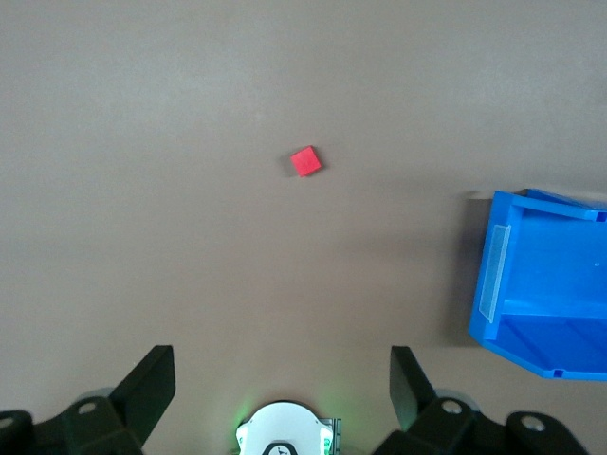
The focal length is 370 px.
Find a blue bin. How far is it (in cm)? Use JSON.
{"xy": [541, 299], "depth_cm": 62.2}
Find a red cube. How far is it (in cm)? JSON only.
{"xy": [306, 163], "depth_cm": 54.6}
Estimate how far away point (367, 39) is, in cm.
52.6
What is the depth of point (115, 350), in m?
0.677
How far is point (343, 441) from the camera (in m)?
0.719
